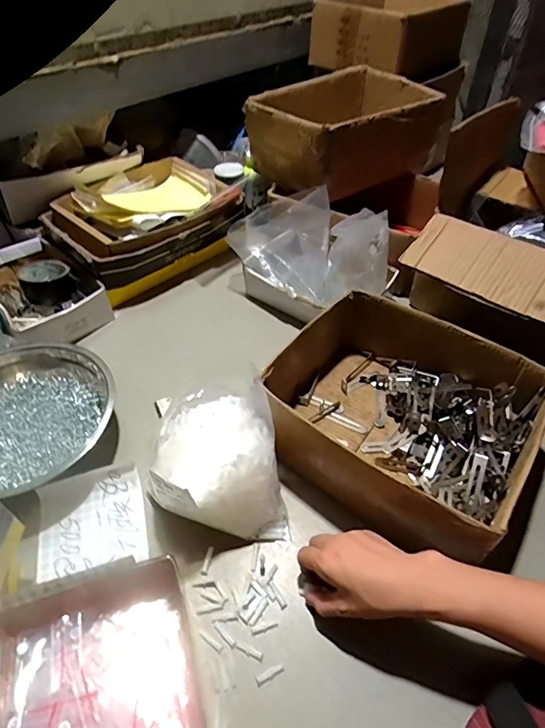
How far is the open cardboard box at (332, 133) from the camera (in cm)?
89.7
